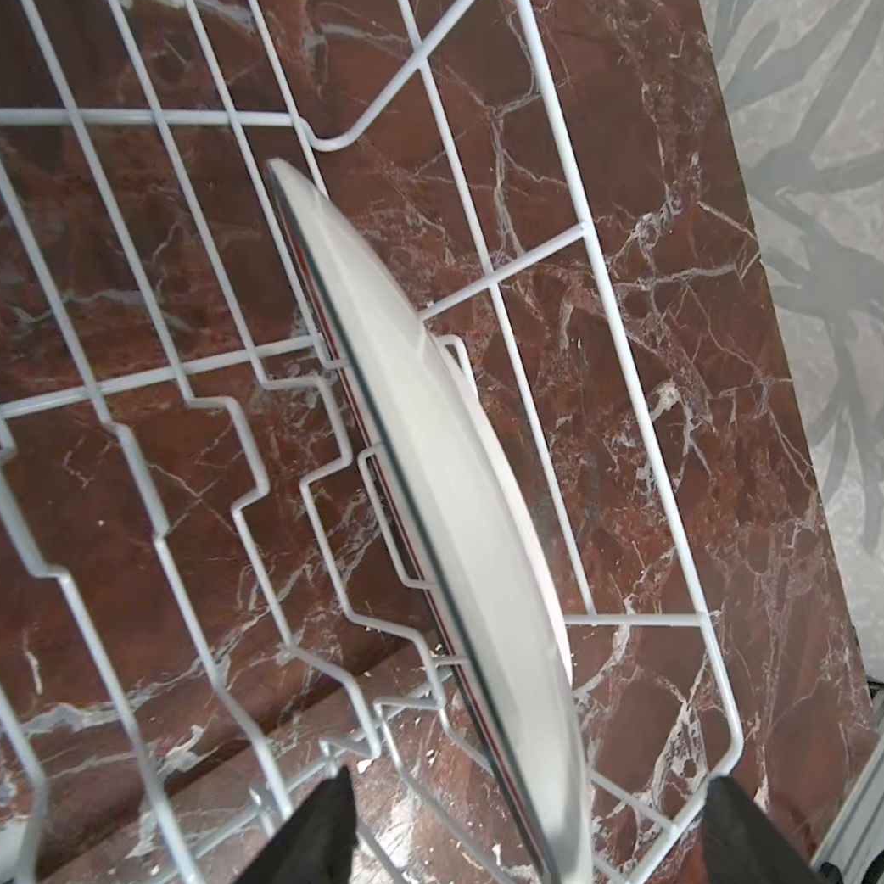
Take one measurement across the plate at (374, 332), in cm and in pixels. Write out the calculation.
True size: about 10.9 cm
Edge pixels: (345, 219), (592, 848)
Size in pixels = sqrt((592 - 345)^2 + (848 - 219)^2) = 676 px
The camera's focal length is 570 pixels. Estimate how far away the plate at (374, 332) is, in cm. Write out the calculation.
Depth = focal length * true size / size in pixels = 570 * 10.9 / 676 = 9.2 cm
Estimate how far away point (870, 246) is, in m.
0.504
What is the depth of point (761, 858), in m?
0.072
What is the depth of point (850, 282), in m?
0.525
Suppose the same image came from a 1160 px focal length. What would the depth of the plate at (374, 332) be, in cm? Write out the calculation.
Depth = focal length * true size / size in pixels = 1160 * 10.9 / 676 = 18.7 cm
